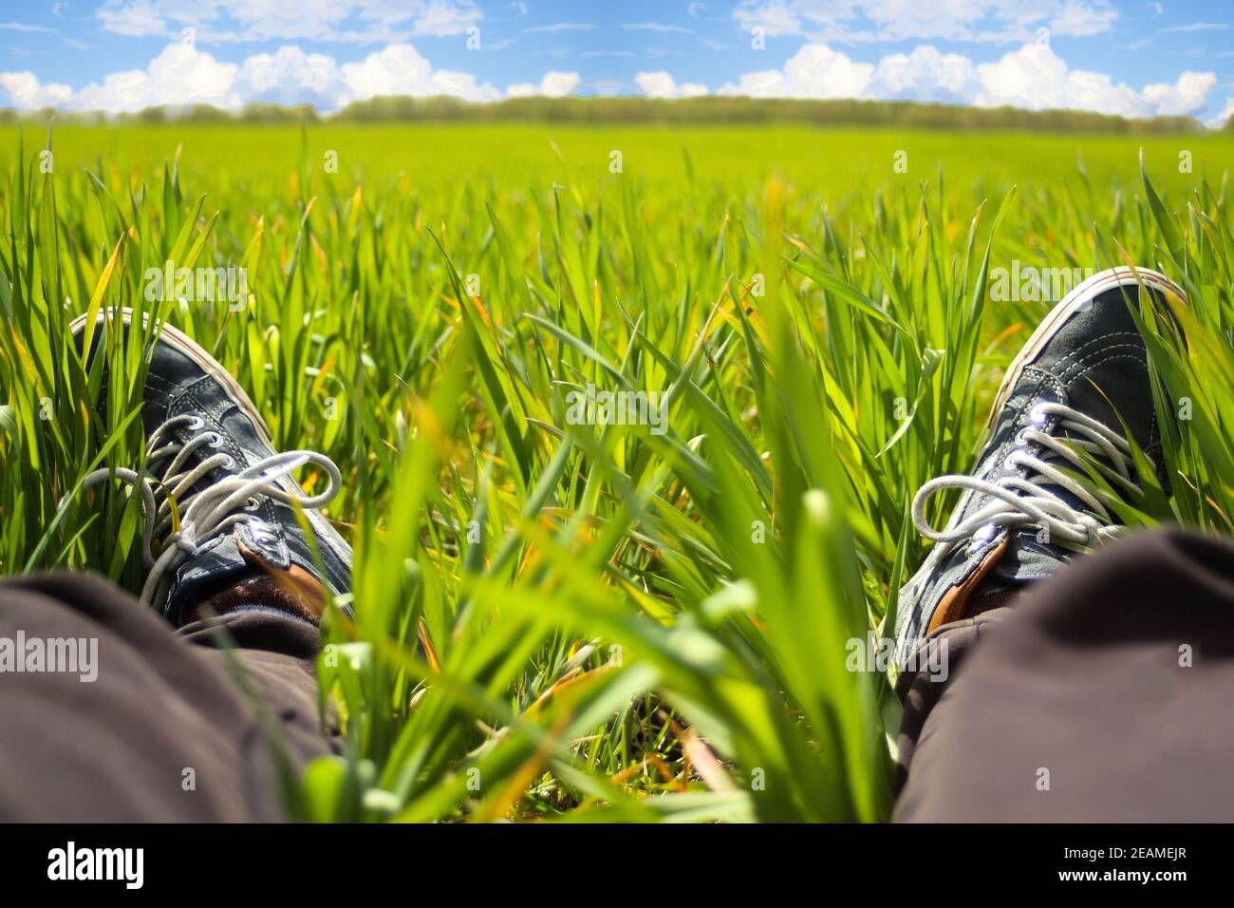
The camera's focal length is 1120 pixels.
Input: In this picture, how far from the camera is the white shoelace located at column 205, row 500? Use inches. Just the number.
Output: 21.6
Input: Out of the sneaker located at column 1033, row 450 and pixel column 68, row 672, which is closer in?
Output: pixel column 68, row 672
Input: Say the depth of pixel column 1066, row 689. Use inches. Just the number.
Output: 14.6
